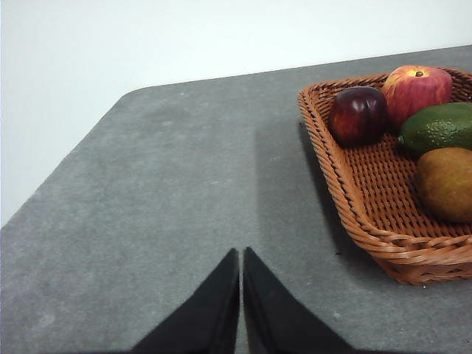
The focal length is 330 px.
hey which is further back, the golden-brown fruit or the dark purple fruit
the dark purple fruit
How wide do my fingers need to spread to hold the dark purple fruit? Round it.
around 6 cm
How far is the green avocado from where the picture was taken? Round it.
around 31 cm
